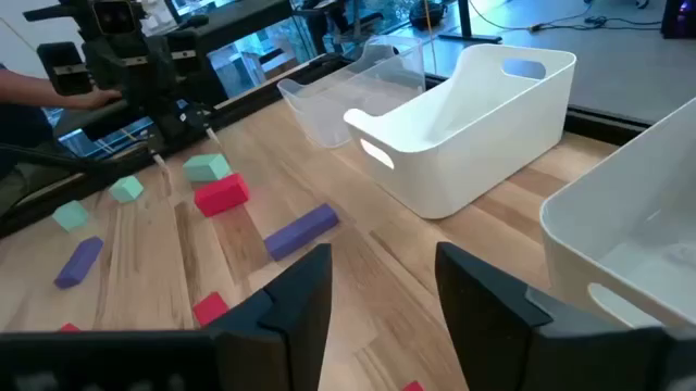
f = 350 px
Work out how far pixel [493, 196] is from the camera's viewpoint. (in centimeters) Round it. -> The depth is 33 cm.
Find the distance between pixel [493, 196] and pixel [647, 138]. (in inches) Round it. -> Estimated: 5 in.
